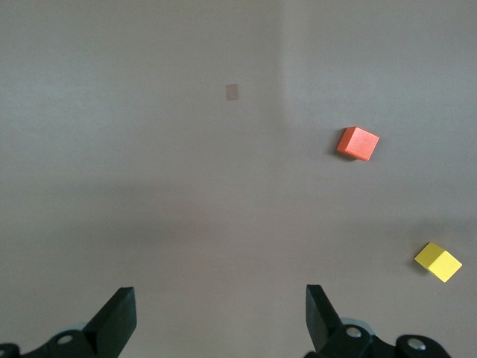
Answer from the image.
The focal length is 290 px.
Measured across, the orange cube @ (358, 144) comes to six centimetres.
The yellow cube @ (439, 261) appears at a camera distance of fifty-six centimetres.
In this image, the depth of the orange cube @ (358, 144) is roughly fifty-three centimetres.
